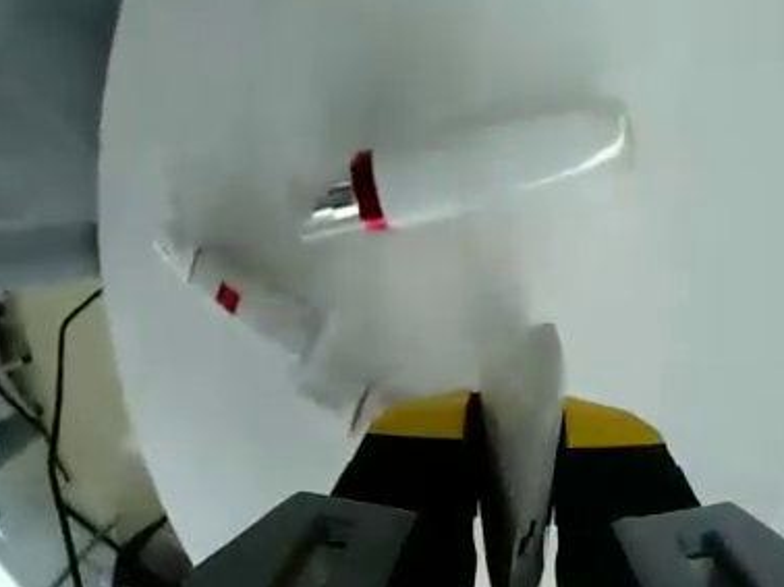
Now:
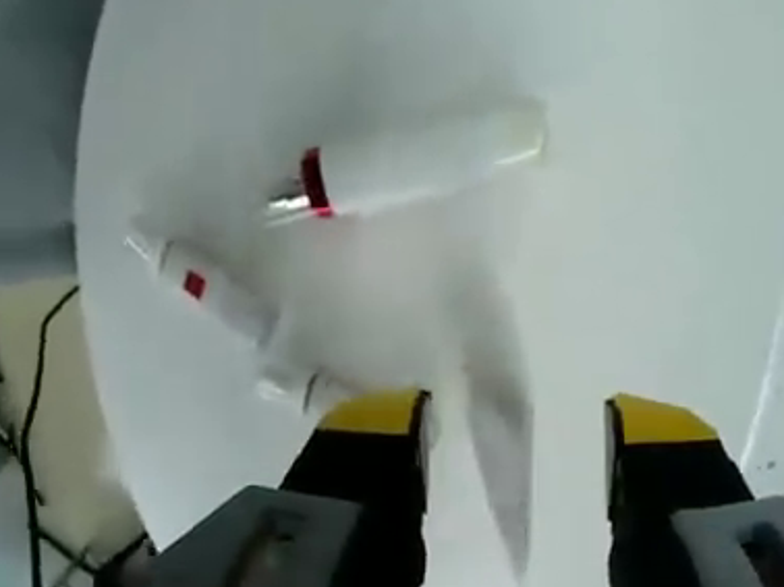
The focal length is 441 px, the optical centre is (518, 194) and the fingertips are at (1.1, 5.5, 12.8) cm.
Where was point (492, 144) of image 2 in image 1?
[563, 147]
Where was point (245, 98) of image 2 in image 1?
[283, 94]
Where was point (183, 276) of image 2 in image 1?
[215, 288]
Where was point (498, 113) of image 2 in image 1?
[570, 113]
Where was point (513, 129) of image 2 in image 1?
[586, 131]
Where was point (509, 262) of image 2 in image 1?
[573, 274]
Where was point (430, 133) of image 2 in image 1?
[495, 137]
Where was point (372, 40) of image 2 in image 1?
[425, 30]
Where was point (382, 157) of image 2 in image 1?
[441, 163]
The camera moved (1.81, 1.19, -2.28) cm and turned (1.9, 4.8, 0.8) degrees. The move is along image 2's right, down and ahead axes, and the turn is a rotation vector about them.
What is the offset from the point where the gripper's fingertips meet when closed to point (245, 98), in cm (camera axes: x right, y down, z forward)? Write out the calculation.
Match in image 1: (283, 94)
Lens distortion: too large to triangulate
Estimated depth ≈ 23.7 cm
Right of the camera ≈ -17.4 cm
Down from the camera ≈ -6.2 cm
From the fingertips = (right, down, depth) - fingertips = (-17.4, -6.2, 23.7) - (1.1, 5.5, 12.8) = (-18.5, -11.7, 10.9) cm
Would the fingertips close on that exact spot? no
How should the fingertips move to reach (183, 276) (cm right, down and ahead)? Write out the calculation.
Match in image 1: (215, 288)
Lens distortion: noticeable, but triangulation still works here
Corrected for the turn = (215, 288) rotated by (-1.9, -4.8, -0.8) degrees = (156, 315)
Shift in y = 315 - 276 = 39 px
Pixels from centre = 315 - 194 = 121 px
Depth = (focal length × move down - pixels from centre × move ahead) / shift = (441 × 1.19 - 121 × (-2.28)) / 39 = (524.79 - (-275.88)) / 39 = 800.67 / 39 = 20.5 cm
Right of the camera ≈ -20.2 cm
Down from the camera ≈ 4.9 cm
From the fingertips = (right, down, depth) - fingertips = (-20.2, 4.9, 20.5) - (1.1, 5.5, 12.8) = (-21.3, -0.6, 7.7) cm
Would the fingertips close on that exact spot? no
